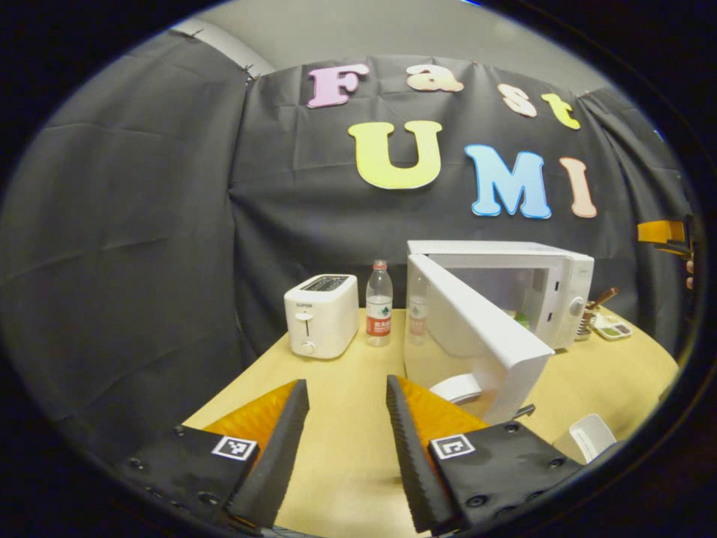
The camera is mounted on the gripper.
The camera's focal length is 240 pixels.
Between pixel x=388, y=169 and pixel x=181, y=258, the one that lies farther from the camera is pixel x=388, y=169.
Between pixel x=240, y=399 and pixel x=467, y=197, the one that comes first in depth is pixel x=240, y=399.
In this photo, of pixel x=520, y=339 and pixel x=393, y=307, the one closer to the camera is pixel x=520, y=339.
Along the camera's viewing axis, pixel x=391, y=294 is 624 mm out.
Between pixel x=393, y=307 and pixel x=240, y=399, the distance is 636 mm.
